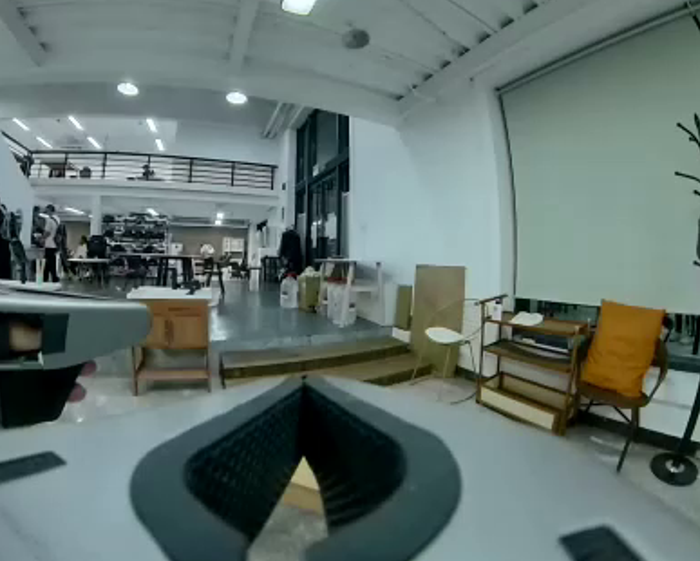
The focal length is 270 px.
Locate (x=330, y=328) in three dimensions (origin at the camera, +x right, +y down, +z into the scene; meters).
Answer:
(-0.214, 0.535, 3.043)

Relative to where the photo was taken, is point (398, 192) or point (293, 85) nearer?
point (293, 85)

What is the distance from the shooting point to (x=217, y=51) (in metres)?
1.718

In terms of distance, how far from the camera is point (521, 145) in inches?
80.16

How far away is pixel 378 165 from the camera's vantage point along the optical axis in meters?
3.448

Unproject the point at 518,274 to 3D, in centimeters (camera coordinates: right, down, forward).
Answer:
(143.8, -2.1, 222.3)

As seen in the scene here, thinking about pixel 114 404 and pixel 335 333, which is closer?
pixel 114 404

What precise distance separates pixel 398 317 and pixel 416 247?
0.815 metres

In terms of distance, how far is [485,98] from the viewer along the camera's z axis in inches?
80.16

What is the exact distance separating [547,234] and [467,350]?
1188 mm

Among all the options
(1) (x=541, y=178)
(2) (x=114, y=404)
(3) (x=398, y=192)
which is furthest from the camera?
(3) (x=398, y=192)

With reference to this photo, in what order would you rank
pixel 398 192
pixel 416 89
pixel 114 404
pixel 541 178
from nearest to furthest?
pixel 114 404
pixel 541 178
pixel 416 89
pixel 398 192

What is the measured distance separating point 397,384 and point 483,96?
264.9 centimetres

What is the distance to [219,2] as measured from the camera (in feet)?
3.916

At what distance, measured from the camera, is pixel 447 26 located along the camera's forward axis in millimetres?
1648

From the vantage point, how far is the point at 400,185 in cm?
312.1

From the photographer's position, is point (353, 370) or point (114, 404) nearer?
point (114, 404)

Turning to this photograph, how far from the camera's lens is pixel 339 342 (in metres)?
2.802

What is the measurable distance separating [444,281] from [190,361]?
2.411 metres

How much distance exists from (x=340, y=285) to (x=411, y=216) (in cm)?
115.8

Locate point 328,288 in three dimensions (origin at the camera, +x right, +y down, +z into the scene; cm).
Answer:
(-27.7, 10.9, 354.3)

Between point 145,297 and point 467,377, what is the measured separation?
9.022ft

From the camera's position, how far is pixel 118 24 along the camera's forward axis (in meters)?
1.074
